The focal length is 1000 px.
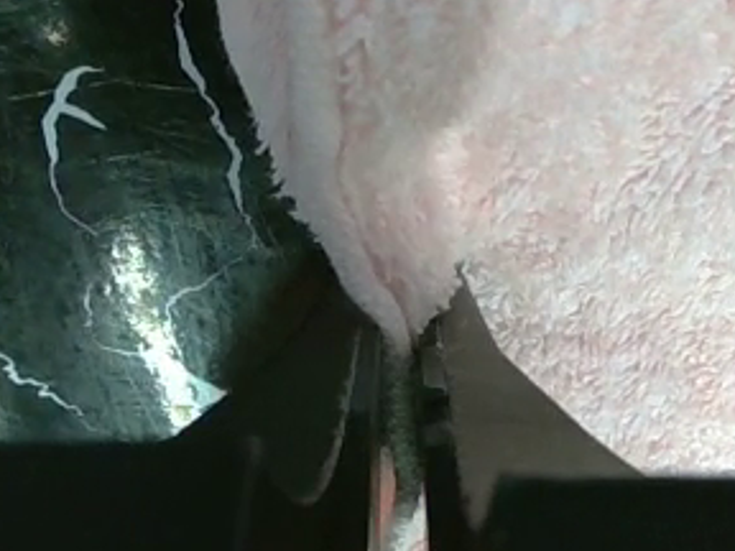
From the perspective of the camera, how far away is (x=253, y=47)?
109 mm

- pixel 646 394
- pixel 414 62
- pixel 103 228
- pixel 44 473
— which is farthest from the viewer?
pixel 646 394

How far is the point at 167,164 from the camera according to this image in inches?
5.16

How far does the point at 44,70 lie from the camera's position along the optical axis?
118 millimetres

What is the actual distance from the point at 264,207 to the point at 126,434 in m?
0.054

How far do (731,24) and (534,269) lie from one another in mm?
41

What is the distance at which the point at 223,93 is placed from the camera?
0.408 ft

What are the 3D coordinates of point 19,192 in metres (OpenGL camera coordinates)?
(-0.045, 0.011, -0.130)

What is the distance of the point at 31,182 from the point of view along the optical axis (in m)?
0.129

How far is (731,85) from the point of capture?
0.385 ft

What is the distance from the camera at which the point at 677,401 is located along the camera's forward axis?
0.160 metres

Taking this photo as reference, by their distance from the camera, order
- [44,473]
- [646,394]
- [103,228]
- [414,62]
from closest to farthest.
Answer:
1. [44,473]
2. [414,62]
3. [103,228]
4. [646,394]

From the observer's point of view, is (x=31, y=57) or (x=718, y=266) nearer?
(x=31, y=57)

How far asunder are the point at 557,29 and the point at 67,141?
62 mm

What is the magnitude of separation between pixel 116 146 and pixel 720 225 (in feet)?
0.266

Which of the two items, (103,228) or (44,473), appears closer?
(44,473)

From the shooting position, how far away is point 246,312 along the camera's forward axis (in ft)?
0.507

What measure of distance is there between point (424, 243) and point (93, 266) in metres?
0.049

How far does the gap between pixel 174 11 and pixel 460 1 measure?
0.035 meters

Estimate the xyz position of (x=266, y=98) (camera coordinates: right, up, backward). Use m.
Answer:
(-0.011, 0.020, -0.112)

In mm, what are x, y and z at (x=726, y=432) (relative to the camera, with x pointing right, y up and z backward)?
(60, -26, -168)

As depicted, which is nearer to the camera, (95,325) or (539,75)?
(539,75)

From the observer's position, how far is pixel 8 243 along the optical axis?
0.136 metres
